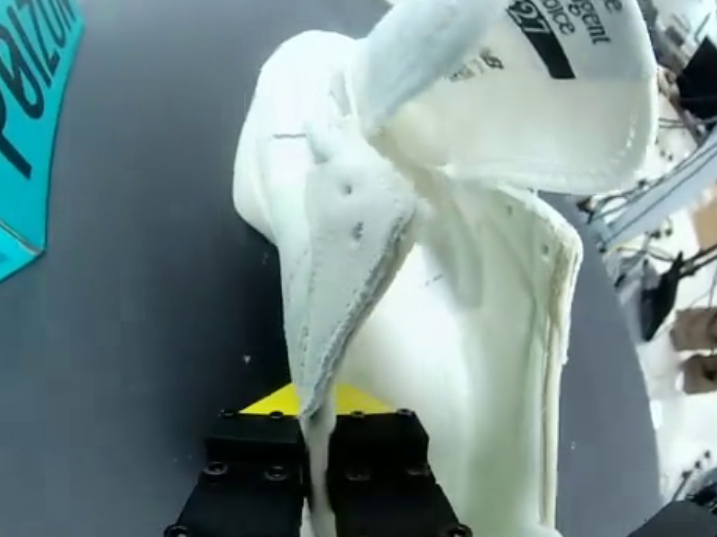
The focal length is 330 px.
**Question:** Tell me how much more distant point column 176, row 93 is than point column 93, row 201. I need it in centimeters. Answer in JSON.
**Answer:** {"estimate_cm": 4.1}

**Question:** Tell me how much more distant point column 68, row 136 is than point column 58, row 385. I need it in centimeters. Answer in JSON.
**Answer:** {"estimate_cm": 5.5}

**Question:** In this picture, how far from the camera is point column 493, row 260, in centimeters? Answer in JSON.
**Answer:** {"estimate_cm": 17.0}

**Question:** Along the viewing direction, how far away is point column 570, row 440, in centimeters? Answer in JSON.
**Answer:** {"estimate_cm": 16.8}

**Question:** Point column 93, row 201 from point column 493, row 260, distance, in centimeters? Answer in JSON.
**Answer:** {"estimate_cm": 25.8}

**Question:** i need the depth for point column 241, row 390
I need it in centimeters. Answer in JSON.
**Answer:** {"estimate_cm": 15.2}

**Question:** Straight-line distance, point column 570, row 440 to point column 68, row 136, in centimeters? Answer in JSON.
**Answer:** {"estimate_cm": 45.2}

